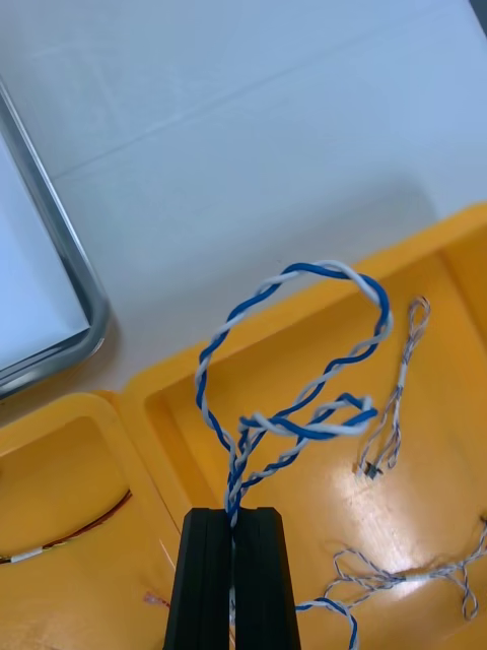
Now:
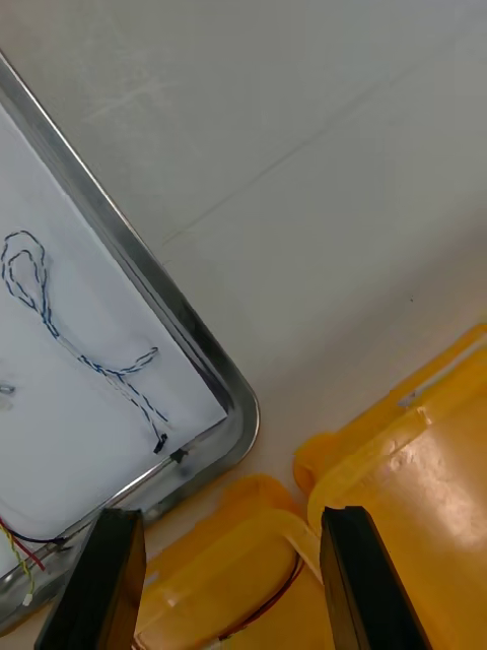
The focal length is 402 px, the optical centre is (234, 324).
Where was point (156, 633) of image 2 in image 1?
out of view
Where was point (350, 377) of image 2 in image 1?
[212, 320]
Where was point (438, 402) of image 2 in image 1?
[256, 327]
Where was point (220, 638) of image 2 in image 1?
[44, 546]
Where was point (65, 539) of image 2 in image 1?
out of view
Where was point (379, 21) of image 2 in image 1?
[285, 29]
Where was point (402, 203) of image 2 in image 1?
[283, 177]
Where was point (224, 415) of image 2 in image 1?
[87, 326]
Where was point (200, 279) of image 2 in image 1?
[92, 207]
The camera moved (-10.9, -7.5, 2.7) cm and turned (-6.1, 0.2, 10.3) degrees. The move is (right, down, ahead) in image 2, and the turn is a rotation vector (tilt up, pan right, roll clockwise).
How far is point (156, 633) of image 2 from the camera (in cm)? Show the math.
Same point in image 1: out of view, so can't triangulate
Depth by eye ≈ 29.8 cm
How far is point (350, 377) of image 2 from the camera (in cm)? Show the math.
Same point in image 1: (212, 320)
Lens distortion: small
Corrected for the turn = (212, 320) rotated by (6.1, -0.2, -10.3) degrees = (206, 281)
Disparity in x = 206 − 350 = -144 px
Pixels from centre = 206 − 234 = -28 px
Depth = (focal length × move right − pixels from centre × move ahead) / disparity = (402 × (-10.9) − (-28) × 2.7) / (-144) = (-4381.8 − (-75.6)) / (-144) = -4306.2 / (-144) = 29.9 cm
